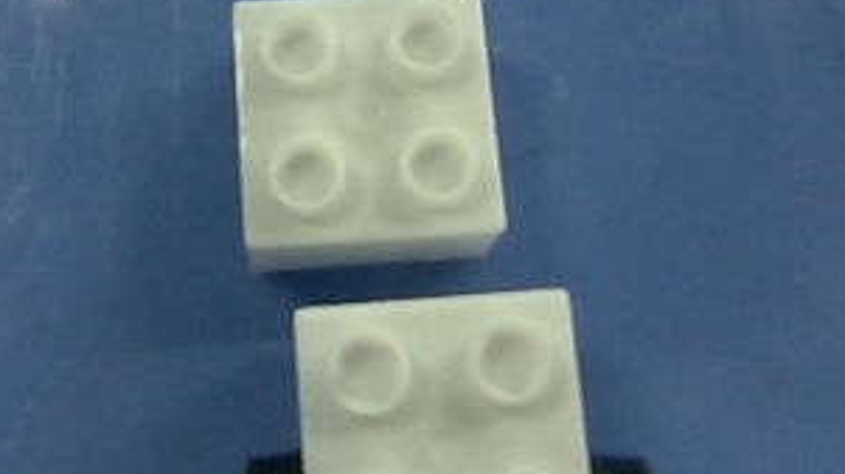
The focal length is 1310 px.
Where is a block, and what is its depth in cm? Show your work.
Position in the image: (442, 405)
Opposite edges: (303, 457), (583, 434)
Size in the image = √((583 - 303)² + (457 - 434)²) = 281 px
Actual size ≈ 3.1 cm
Depth = focal length × actual size / size in the image = 1310 × 3.1 / 281 = 14.5 cm
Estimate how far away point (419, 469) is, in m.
0.145
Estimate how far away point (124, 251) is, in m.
0.177
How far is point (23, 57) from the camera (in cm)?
18.4
